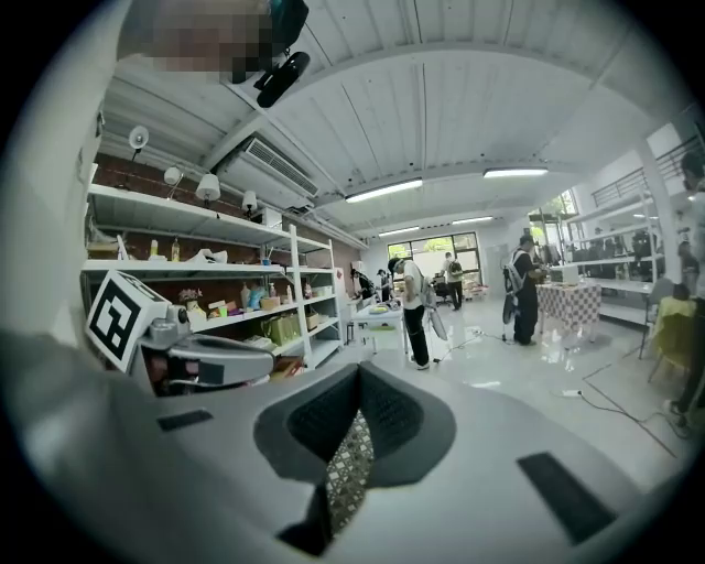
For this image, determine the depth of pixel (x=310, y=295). It's about 227 cm away.
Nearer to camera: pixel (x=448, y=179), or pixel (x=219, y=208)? Closer: pixel (x=219, y=208)
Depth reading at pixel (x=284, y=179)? It's 188 cm away.
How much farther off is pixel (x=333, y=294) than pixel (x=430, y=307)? That's about 94 cm.
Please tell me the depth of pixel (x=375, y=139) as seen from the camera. Depth: 170 cm.
